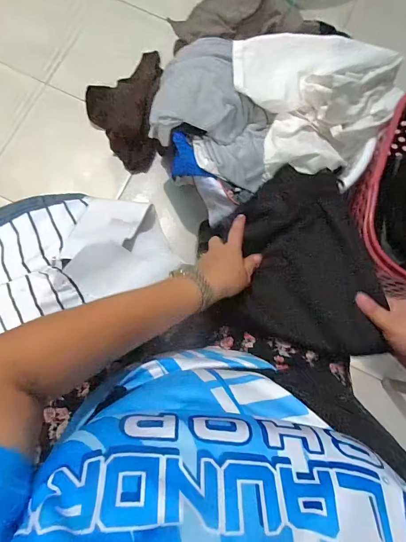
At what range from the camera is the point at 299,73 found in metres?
0.69

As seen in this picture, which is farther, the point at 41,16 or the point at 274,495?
the point at 41,16

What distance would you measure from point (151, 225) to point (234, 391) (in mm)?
292

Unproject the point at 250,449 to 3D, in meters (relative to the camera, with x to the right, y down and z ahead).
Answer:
(0.032, 0.120, 0.226)

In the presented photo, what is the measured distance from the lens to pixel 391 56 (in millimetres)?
674

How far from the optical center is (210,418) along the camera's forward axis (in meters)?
0.25

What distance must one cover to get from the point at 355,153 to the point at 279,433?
718 mm

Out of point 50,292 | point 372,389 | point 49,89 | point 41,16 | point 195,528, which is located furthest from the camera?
point 41,16

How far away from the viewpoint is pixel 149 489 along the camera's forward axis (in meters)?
0.20

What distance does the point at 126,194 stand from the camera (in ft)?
3.44

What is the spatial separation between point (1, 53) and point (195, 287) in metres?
1.58

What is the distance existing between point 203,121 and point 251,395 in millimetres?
580

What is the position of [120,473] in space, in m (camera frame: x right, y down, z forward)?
(-0.049, 0.121, 0.200)

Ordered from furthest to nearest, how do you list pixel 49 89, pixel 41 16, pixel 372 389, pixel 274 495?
pixel 41 16 → pixel 49 89 → pixel 372 389 → pixel 274 495

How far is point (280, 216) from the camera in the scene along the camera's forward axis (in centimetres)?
47.8

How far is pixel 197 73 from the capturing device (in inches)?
27.25

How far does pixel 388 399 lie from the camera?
36.86 inches

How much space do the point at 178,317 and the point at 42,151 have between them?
957 millimetres

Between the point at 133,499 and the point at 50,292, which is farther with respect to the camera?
the point at 50,292

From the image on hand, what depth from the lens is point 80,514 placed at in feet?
0.60

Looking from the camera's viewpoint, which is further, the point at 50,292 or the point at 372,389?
the point at 372,389

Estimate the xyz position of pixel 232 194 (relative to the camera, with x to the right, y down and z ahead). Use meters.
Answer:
(0.062, -0.159, 0.690)

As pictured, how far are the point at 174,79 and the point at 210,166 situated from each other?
0.634 ft
